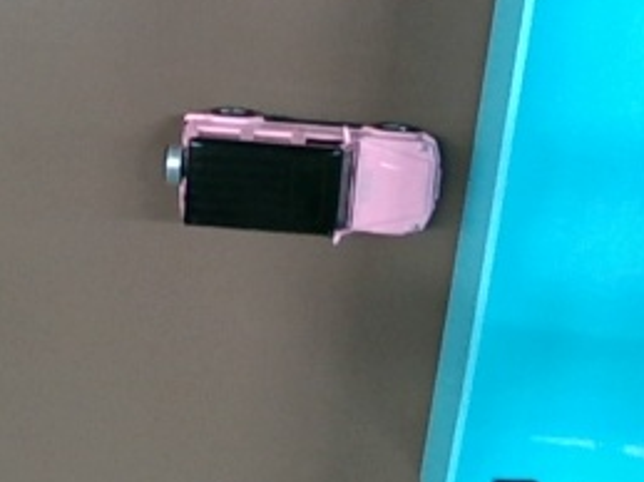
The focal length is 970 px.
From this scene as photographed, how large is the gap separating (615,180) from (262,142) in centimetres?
18.4

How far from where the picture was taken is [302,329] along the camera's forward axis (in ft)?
1.687

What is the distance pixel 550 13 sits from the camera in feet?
1.522

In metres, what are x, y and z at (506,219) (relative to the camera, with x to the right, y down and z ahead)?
(0.094, -0.012, 0.498)

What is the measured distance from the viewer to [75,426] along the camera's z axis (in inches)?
20.80

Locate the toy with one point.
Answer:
(302, 180)

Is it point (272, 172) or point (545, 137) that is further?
point (545, 137)

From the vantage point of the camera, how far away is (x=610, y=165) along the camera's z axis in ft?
1.606

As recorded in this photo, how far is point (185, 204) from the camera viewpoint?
45.1 centimetres

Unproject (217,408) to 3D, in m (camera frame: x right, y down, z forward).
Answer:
(-0.057, 0.089, 0.527)

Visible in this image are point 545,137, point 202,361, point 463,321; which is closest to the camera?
point 463,321

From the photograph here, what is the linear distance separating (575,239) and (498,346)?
0.070 meters

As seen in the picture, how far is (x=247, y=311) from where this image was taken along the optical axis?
0.510m

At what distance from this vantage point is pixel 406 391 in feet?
1.729

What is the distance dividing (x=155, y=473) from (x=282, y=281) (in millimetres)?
132

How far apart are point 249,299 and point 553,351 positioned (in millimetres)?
163

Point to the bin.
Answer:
(476, 267)

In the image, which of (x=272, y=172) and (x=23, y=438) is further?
(x=23, y=438)

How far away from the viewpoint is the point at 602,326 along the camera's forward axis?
51.8 centimetres
